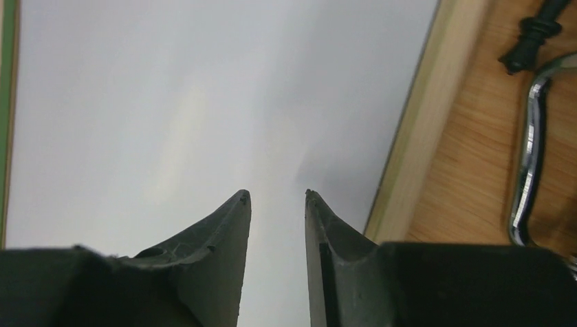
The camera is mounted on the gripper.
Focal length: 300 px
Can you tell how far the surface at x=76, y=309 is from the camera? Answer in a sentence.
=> The estimated depth of the surface at x=76, y=309 from the camera is 3.3 centimeters.
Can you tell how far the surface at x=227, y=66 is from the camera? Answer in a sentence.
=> The estimated depth of the surface at x=227, y=66 from the camera is 19.6 centimeters.
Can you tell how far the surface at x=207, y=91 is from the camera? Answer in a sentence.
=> The estimated depth of the surface at x=207, y=91 from the camera is 20.3 centimeters.
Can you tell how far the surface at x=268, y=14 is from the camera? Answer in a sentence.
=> The estimated depth of the surface at x=268, y=14 from the camera is 18.4 centimeters.
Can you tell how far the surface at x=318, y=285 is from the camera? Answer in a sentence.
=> The estimated depth of the surface at x=318, y=285 from the camera is 7.8 centimeters.
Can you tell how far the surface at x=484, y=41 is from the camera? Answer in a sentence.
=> The estimated depth of the surface at x=484, y=41 from the camera is 15.6 centimeters.
